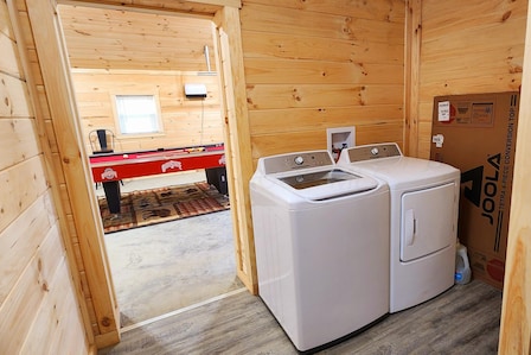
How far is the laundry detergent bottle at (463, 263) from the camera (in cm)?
228.1
